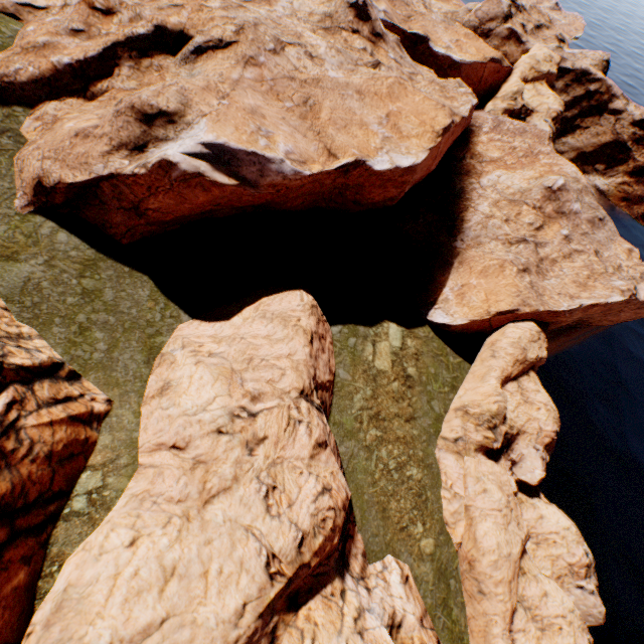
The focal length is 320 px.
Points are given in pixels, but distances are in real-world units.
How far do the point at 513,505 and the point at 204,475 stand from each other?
62.7 ft

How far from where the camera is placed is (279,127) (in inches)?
773

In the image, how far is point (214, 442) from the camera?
1313 cm

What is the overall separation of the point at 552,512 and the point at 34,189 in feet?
121

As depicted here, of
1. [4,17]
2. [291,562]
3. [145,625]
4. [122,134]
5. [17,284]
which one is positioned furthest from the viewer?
[4,17]

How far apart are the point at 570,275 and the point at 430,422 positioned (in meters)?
19.5

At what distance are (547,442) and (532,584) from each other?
8.81 metres

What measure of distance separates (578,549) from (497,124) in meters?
42.4

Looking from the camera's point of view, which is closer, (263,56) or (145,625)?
(145,625)

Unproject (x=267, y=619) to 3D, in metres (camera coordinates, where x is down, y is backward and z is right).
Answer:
(10.67, -11.55, -1.97)

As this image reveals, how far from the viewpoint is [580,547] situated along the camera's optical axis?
21.3 metres

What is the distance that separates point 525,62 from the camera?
4553 cm

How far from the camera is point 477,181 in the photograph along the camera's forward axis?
1406 inches

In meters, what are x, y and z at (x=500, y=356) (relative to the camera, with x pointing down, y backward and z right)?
(2.59, -24.02, 13.32)

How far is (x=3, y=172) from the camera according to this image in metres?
16.3

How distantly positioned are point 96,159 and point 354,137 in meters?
15.4

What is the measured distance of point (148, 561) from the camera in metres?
11.0

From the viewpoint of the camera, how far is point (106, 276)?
16.6 metres

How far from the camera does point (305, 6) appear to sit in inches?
1256

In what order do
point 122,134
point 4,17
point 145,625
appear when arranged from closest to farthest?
1. point 145,625
2. point 122,134
3. point 4,17

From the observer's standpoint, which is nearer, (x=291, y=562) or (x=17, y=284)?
(x=291, y=562)

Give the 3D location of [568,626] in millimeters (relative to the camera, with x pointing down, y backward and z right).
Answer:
(16646, -17609, 13455)

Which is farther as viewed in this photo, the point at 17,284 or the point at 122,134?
the point at 122,134
